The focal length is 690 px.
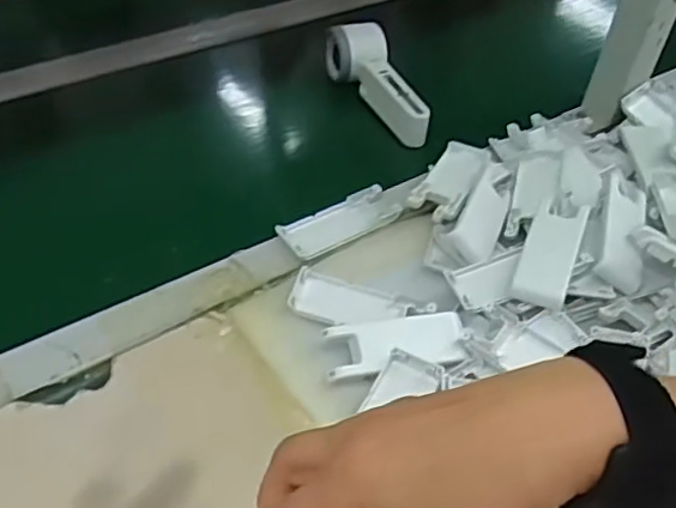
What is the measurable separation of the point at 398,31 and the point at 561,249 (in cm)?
122.1

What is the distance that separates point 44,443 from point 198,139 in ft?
2.478

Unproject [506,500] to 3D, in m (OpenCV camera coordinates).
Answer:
(0.058, 0.085, 0.240)

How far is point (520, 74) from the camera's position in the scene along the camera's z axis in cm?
157.9

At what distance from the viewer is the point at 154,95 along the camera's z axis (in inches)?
42.19

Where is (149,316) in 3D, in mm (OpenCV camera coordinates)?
(-139, 46, 510)

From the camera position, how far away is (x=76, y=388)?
1.516 feet

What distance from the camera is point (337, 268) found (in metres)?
0.535

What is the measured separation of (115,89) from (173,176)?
167mm

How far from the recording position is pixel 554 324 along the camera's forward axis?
49.4 cm

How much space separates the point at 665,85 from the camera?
0.695 metres

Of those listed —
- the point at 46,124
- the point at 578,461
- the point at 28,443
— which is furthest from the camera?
the point at 46,124

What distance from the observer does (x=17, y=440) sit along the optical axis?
43.5 cm

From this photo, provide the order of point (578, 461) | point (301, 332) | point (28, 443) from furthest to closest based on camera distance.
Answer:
point (301, 332) → point (28, 443) → point (578, 461)

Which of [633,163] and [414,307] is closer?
[414,307]

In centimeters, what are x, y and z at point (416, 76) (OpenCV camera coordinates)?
(18.9, -42.8, 167.0)

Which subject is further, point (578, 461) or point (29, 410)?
point (29, 410)

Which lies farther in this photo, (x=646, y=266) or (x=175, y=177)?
(x=175, y=177)

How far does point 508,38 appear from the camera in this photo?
5.067 ft

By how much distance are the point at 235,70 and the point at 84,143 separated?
0.275 meters

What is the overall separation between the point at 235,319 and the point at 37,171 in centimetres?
67.8

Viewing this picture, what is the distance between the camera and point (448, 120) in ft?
5.611

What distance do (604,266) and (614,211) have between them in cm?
5.0
